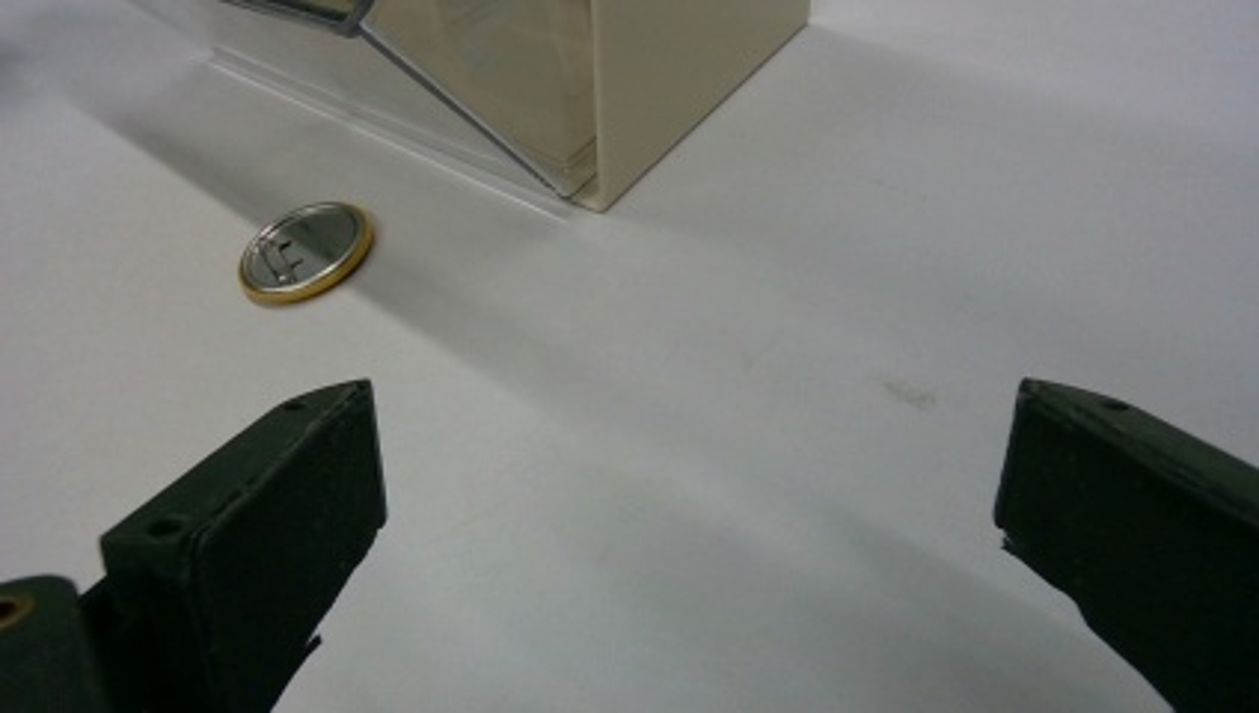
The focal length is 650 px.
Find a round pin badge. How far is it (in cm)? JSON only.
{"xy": [307, 248], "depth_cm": 20.3}
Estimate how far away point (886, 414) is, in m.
0.138
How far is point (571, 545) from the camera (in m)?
0.132
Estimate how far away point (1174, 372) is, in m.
0.134
